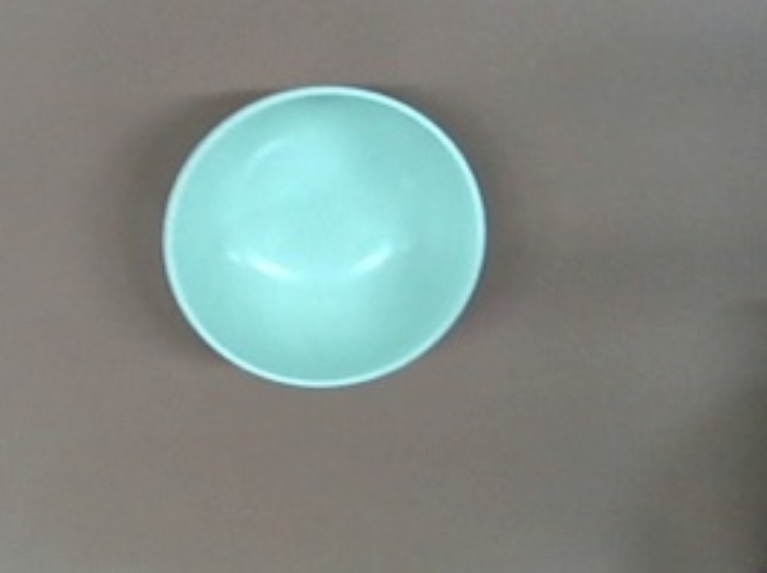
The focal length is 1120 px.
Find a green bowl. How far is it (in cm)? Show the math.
Position in the image: (322, 238)
Edge pixels: (163, 237), (484, 237)
Span in pixels = 484 - 163 = 321 px
Actual span ≈ 13.9 cm
Depth = focal length * actual span / span in pixels = 1120 * 13.9 / 321 = 48.5 cm
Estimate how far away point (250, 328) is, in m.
0.511
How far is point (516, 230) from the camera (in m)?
0.529
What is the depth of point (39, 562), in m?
0.591
